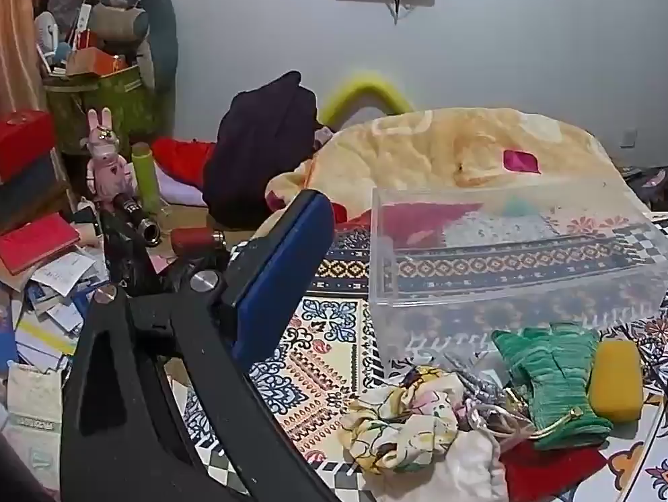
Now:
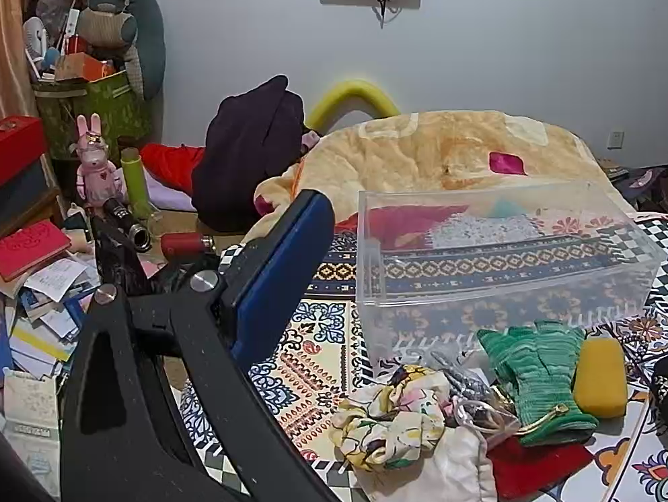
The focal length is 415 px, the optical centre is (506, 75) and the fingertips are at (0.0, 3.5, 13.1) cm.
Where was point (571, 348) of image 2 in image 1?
[586, 349]
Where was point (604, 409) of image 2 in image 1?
[619, 412]
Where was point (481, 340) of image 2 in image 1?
[495, 341]
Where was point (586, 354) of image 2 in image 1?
[602, 356]
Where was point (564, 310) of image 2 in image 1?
[578, 311]
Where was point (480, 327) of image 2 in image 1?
[494, 328]
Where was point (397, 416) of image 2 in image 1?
[409, 419]
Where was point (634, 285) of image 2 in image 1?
[649, 286]
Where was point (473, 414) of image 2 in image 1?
[486, 417]
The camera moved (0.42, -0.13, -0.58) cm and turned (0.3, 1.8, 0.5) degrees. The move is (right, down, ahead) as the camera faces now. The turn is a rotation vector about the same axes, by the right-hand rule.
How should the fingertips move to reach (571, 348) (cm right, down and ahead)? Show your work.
In image 1: (586, 349)
Lens distortion: too large to triangulate
Depth by eye: about 25.5 cm
Right of the camera: about 4.8 cm
Down from the camera: about 20.1 cm
Offset = (right, down, depth) - fingertips = (4.8, 20.1, 25.5) - (0.0, 3.5, 13.1) = (4.8, 16.6, 12.4) cm
Between the fingers? no
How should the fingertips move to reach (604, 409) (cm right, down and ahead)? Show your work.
In image 1: (619, 412)
Lens distortion: too large to triangulate
Depth by eye: about 20.3 cm
Right of the camera: about 6.5 cm
Down from the camera: about 22.2 cm
Offset = (right, down, depth) - fingertips = (6.5, 22.2, 20.3) - (0.0, 3.5, 13.1) = (6.5, 18.7, 7.2) cm
Between the fingers? no
